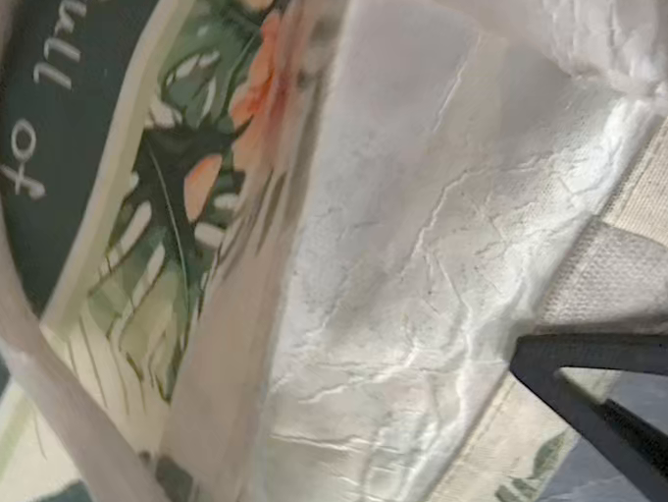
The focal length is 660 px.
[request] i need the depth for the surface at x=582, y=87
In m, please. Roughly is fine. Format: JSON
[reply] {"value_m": 0.26}
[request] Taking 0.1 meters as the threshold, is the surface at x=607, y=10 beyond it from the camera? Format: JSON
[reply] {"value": true}
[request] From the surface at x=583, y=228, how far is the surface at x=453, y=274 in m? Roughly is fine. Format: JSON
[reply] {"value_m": 0.04}
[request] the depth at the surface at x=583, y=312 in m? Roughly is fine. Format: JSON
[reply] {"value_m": 0.27}
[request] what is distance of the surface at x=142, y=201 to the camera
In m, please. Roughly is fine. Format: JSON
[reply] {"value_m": 0.18}
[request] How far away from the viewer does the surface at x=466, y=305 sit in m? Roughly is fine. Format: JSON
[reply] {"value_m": 0.27}
